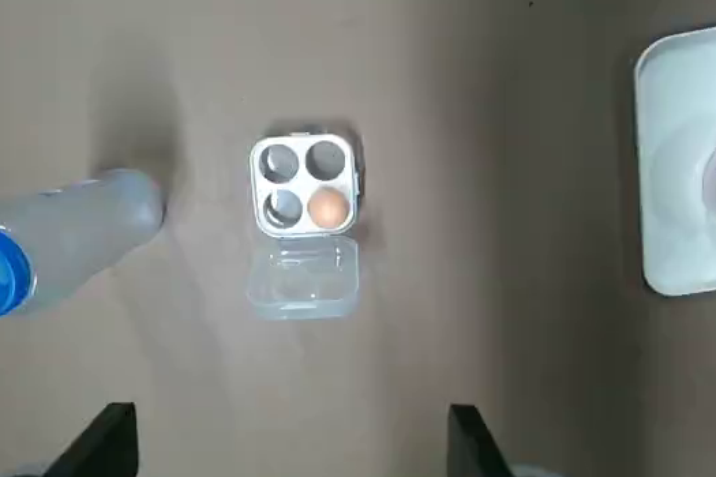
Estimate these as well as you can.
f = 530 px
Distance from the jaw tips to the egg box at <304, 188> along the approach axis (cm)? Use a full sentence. The fingertips would draw even with the egg box at <304, 188> after a forward move of 39.3 cm.
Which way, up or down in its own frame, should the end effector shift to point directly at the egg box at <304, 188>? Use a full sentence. To aim directly at the egg box at <304, 188>, the end effector must shift, in its own frame, up.
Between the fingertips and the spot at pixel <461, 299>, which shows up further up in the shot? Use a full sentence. In the shot, the spot at pixel <461, 299> appears further up.
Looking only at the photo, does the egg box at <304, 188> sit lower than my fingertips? No.
